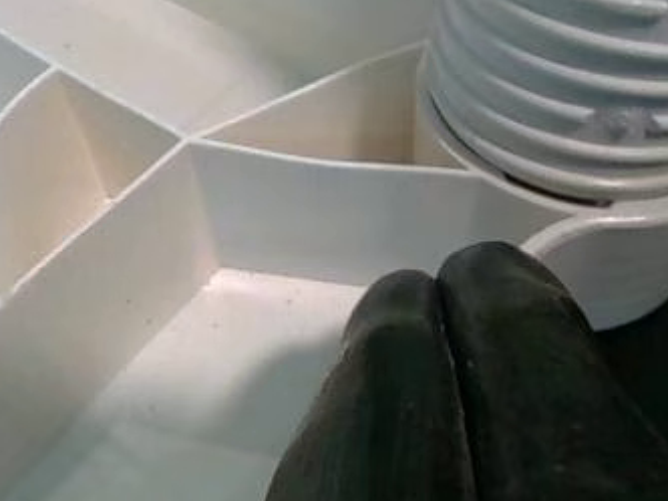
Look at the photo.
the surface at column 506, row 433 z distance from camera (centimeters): 6.2
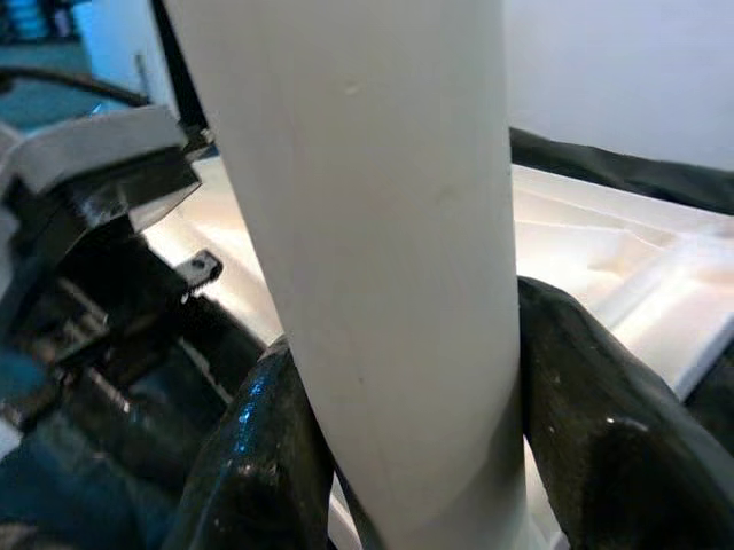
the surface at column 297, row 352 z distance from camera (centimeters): 6.4
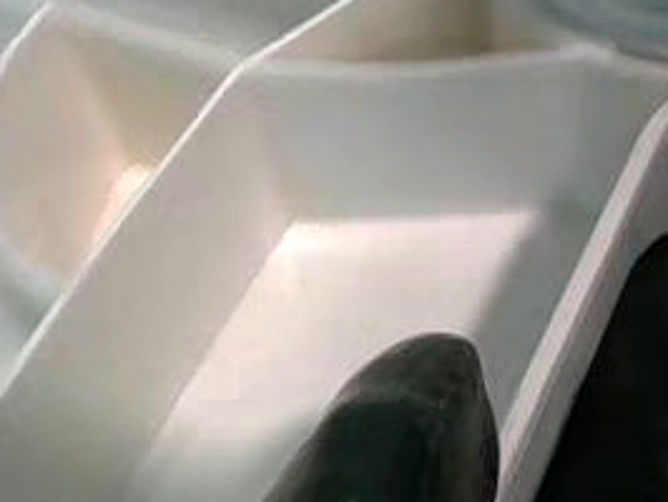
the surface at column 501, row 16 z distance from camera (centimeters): 16.5
